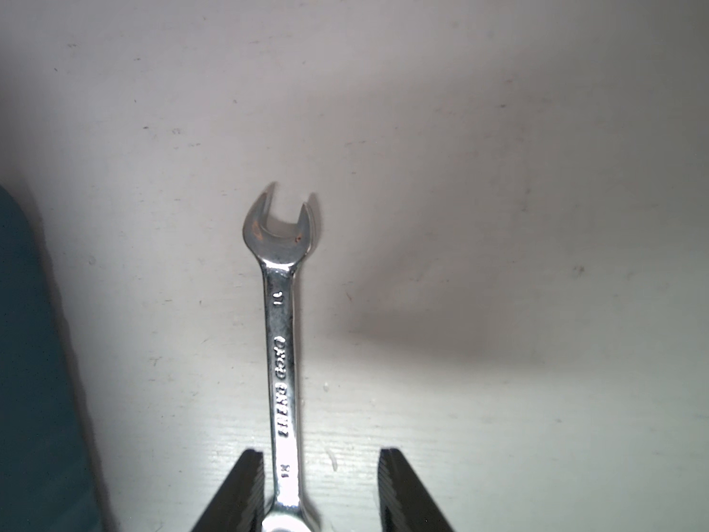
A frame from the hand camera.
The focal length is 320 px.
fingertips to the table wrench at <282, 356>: 0.05 meters
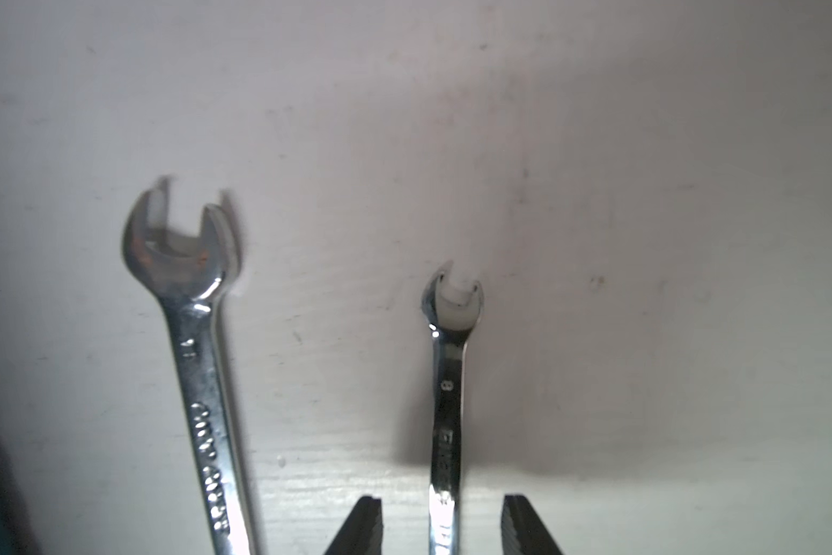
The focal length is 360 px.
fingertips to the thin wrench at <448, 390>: 0.03 meters
